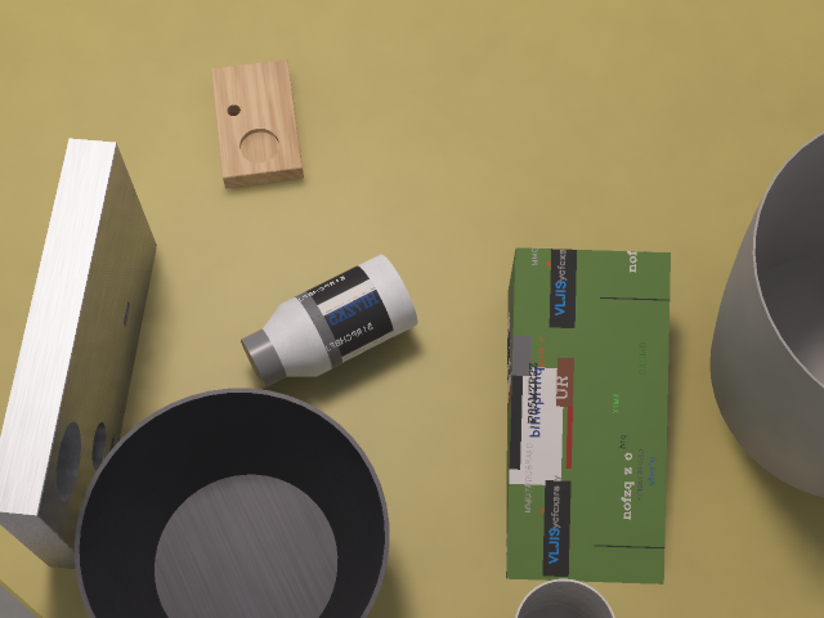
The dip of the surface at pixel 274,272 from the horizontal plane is 0 deg.
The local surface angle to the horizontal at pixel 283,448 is 63 deg.
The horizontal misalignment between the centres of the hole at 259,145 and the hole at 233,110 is 1.2 inches.
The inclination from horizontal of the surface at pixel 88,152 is 0 deg.
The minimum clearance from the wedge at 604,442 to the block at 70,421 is 8.2 inches.
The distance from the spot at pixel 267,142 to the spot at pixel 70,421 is 9.4 inches.
